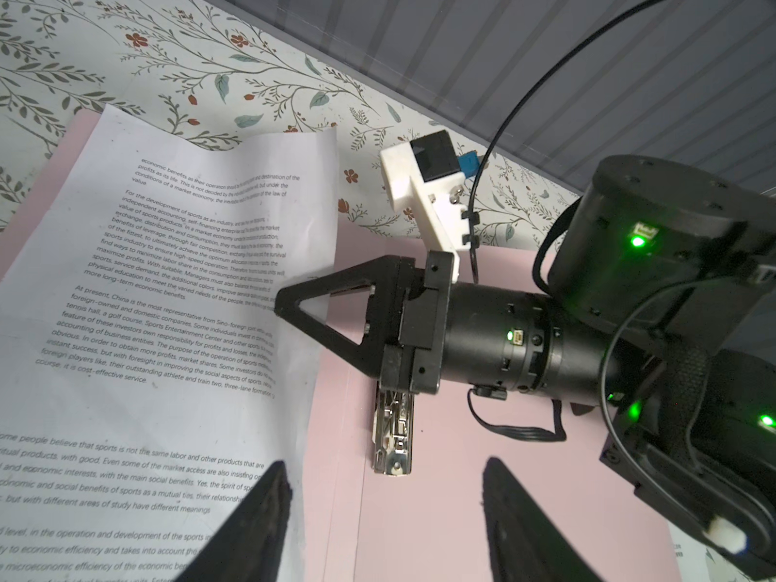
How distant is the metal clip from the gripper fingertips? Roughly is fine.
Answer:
17 centimetres.
